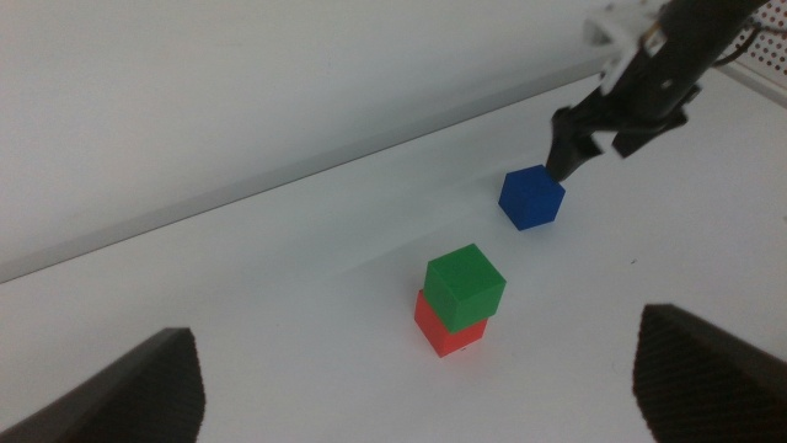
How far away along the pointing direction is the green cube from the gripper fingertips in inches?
12.5 inches.
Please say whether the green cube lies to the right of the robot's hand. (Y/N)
Y.
